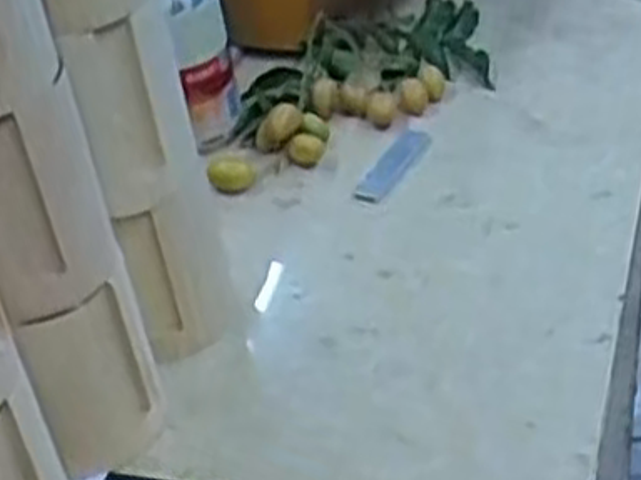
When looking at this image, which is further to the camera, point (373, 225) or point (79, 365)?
point (373, 225)

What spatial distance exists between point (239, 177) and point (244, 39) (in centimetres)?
20.2

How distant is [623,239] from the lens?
2.150 feet

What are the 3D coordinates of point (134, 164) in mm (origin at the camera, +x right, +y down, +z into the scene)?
(-89, -36, 556)

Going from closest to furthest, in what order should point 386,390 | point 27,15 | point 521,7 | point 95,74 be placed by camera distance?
point 27,15 < point 95,74 < point 386,390 < point 521,7

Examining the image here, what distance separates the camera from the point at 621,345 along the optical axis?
1.971 ft

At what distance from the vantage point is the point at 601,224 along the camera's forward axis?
66.3 centimetres

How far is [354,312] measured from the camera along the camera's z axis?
2.076ft

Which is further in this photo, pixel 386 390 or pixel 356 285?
pixel 356 285

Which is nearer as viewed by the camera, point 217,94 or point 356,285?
point 356,285

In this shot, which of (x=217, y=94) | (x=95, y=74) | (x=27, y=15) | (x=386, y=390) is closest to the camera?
(x=27, y=15)

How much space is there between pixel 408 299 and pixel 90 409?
0.186m

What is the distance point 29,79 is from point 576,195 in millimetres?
351

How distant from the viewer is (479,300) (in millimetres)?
632

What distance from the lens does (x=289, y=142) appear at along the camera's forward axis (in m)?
0.765

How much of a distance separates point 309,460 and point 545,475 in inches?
4.39

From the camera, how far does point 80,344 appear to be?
52.6 centimetres

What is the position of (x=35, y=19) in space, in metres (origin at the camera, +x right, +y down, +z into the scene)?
(-0.115, -0.089, 0.472)

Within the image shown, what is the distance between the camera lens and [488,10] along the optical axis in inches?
35.42

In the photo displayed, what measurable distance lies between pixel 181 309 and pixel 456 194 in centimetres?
19.3

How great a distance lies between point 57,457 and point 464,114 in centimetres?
37.3

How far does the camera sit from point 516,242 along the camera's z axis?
2.170 ft

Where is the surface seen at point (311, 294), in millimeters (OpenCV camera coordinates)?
(-5, 31, 654)
